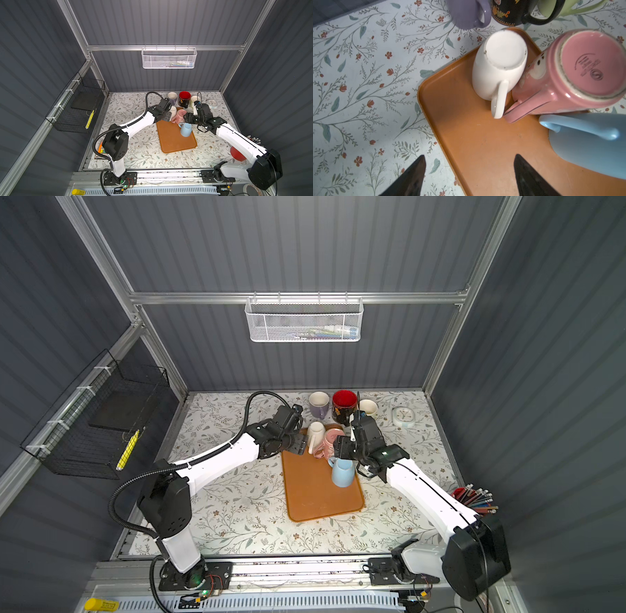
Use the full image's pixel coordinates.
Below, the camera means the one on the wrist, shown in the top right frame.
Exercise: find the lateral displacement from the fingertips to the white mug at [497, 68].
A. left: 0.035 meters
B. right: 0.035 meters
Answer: B
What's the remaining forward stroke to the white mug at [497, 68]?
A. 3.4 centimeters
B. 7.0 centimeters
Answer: B
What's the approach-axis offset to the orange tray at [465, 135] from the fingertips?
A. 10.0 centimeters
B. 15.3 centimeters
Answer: A
